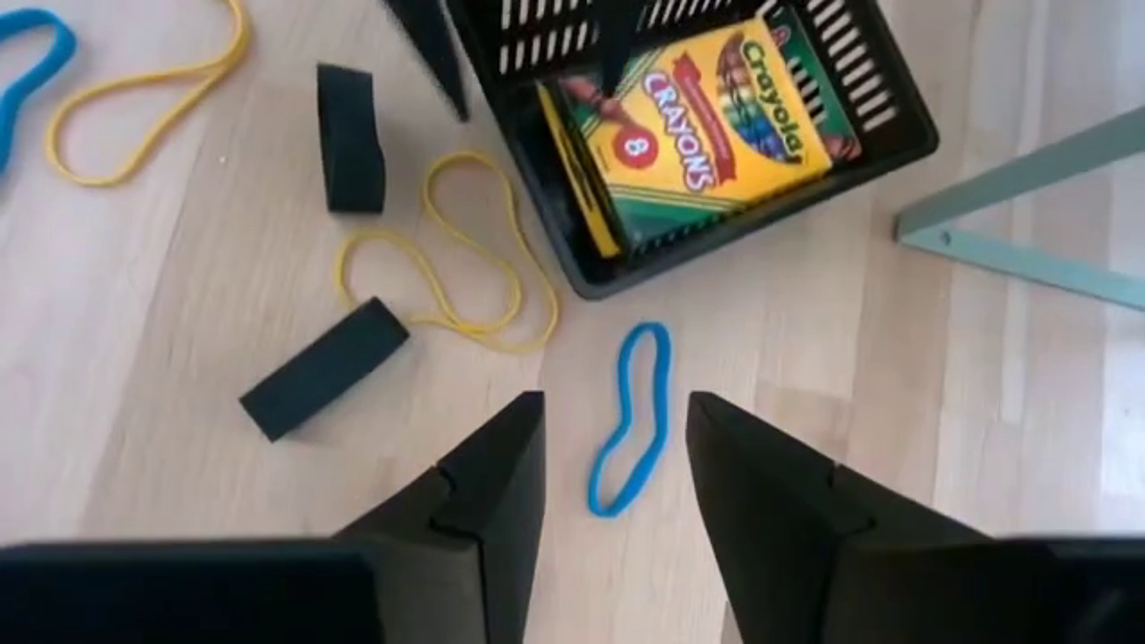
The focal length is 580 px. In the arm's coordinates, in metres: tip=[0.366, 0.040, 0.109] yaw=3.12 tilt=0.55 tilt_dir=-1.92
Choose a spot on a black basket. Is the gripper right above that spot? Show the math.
Black basket: pixel (526, 36)
Going straight down, the gripper lands at: (536, 413)
Error right in the picture ≈ -0.011 m
Error up in the picture ≈ 0.132 m
Picture right, in the arm's axes = (cos(yaw), sin(yaw)) = (cos(3.12), sin(3.12)) = (-1.000, 0.022)
Picture up, in the arm's axes = (-sin(yaw), cos(yaw)) = (-0.022, -1.000)
Move = error right × picture right + error up × picture up = -0.011 × (-1.000, 0.022) + 0.132 × (-0.022, -1.000) = (0.008, -0.132) m
New position = tip + move = (0.366, 0.040) + (0.008, -0.132) = (0.374, -0.092) m
Length of the move = √(0.008² + (-0.132)²) = 0.132 m
Lined up (within 0.02 m)? 0.132 ≥ 0.02, so no
